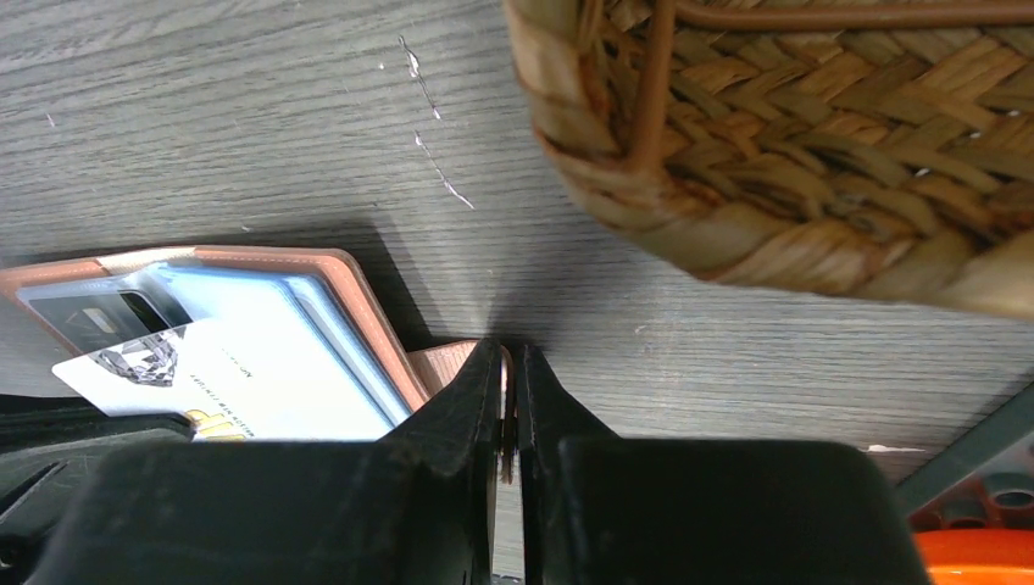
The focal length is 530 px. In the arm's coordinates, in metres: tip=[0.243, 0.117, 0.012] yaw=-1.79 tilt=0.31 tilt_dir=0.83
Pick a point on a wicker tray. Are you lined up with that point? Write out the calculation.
Wicker tray: at (799, 149)
Where the gripper would land: (511, 347)
Gap right in the picture ≈ 0.044 m
Gap up in the picture ≈ 0.088 m
Picture right, in the arm's axes = (cos(yaw), sin(yaw)) = (cos(-1.79), sin(-1.79)) = (-0.217, -0.976)
Picture up, in the arm's axes = (-sin(yaw), cos(yaw)) = (0.976, -0.217)
Move = gap right · picture right + gap up · picture up = 0.044 · (-0.217, -0.976) + 0.088 · (0.976, -0.217) = (0.076, -0.062) m
New position = tip + move = (0.243, 0.117) + (0.076, -0.062) = (0.319, 0.055) m
Distance to move = √(0.076² + (-0.062)²) = 0.098 m
Lined up (within 0.02 m)? 0.098 ≥ 0.02, so no
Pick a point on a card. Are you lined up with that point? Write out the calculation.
Card: at (221, 372)
Where the gripper would land: (511, 347)
Gap right in the picture ≈ -0.098 m
Gap up in the picture ≈ -0.026 m
Picture right, in the arm's axes = (cos(yaw), sin(yaw)) = (cos(-1.79), sin(-1.79)) = (-0.217, -0.976)
Picture up, in the arm's axes = (-sin(yaw), cos(yaw)) = (0.976, -0.217)
Move = gap right · picture right + gap up · picture up = -0.098 · (-0.217, -0.976) + (-0.026) · (0.976, -0.217) = (-0.004, 0.101) m
New position = tip + move = (0.243, 0.117) + (-0.004, 0.101) = (0.239, 0.218) m
Distance to move = √((-0.004)² + 0.101²) = 0.101 m
Lined up (within 0.02 m)? 0.101 ≥ 0.02, so no
